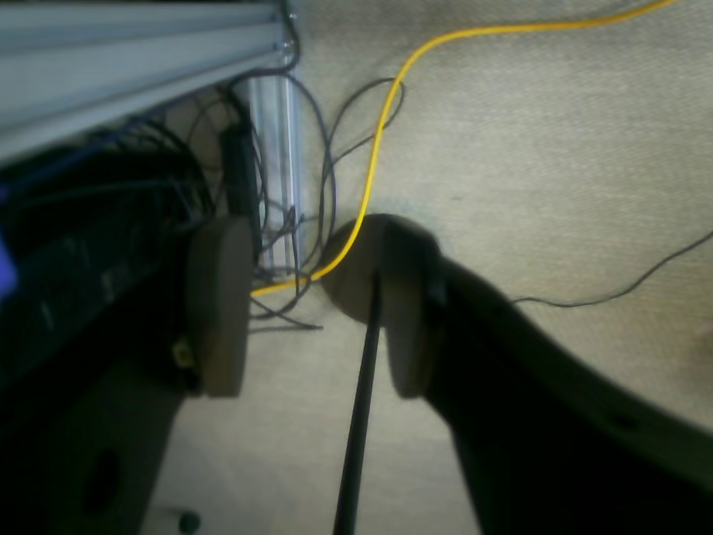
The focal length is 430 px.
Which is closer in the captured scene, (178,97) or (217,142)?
(178,97)

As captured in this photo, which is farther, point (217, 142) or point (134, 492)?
point (217, 142)

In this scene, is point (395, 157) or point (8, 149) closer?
point (8, 149)

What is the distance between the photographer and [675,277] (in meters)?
0.67

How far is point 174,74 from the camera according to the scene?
11.28 inches

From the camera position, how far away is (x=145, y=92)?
0.850 feet

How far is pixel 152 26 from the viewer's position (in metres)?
0.26

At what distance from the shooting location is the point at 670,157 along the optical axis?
58.7 centimetres

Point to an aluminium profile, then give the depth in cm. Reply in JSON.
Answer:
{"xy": [274, 183], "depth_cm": 61.1}

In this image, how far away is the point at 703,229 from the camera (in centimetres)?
62.6

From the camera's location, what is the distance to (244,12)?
0.39m

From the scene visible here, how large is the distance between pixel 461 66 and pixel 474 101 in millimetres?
49

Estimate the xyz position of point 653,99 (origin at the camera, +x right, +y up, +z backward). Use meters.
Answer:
(0.359, 0.205, -0.555)

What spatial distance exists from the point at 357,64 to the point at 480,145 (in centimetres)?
20.1

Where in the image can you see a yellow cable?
(384, 113)

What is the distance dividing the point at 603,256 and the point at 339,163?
0.41m

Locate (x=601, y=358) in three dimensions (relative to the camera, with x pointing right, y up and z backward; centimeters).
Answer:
(40.3, -15.2, -74.8)

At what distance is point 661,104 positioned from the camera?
1.829 ft

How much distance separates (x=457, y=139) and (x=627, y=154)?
0.22 m
